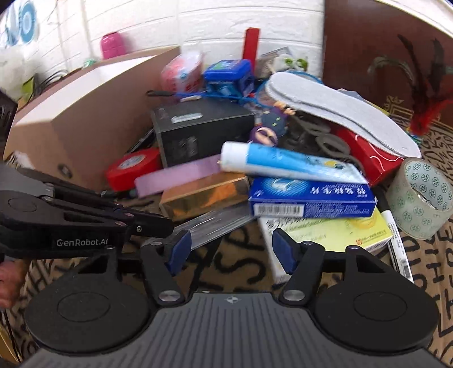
farther from lens, the gold box at column 204, row 195 or the yellow-green box at column 334, row 232: the gold box
the toothpaste tube distance from lens: 17.6 cm
the gold box at column 204, row 195 grasp width: 3.1 cm
range the blue box at column 311, row 195 to the gold box at column 204, row 195: 9.1 cm
the blue box at column 311, row 195 distance to camera: 16.0 cm
depth of the brown cardboard box at column 85, row 124: 18.9 cm
